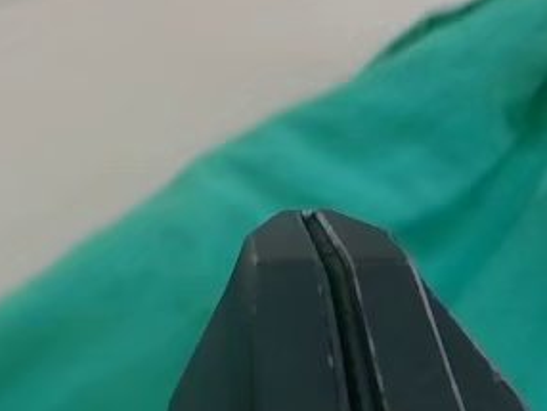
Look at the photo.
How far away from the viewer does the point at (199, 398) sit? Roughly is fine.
0.07 m

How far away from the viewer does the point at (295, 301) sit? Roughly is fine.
0.07 m

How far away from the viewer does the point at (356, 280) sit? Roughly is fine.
0.07 m

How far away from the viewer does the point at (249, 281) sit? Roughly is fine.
0.07 m

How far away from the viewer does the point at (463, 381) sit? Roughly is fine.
0.07 m

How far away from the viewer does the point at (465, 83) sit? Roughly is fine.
0.18 m

